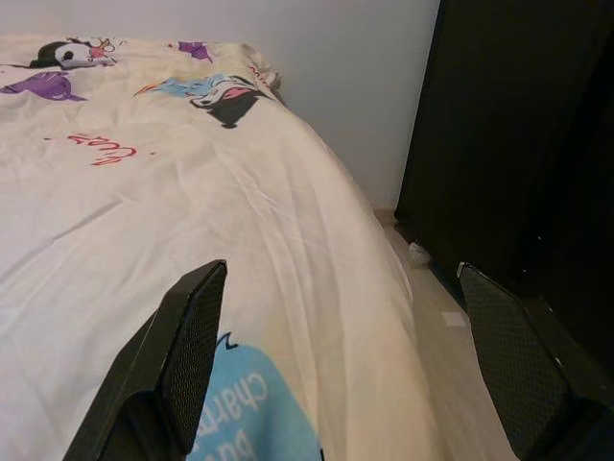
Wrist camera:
How far apart, point to point, are the duvet at <193, 211> and point <183, 287>, in inches? Format: JSON
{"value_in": 7.2}
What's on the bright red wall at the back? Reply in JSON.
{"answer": null, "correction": "The wall at the back is not bright red; it is a plain pale grey, and nothing is hanging on the part in view."}
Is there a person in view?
No, there is nobody in view.
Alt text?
A pale cover with cartoon prints is spread out beside a dark, upright piece of furniture, seen between two black gripper fingers.
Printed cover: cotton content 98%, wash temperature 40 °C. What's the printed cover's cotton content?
The printed cover's cotton content is 98%.
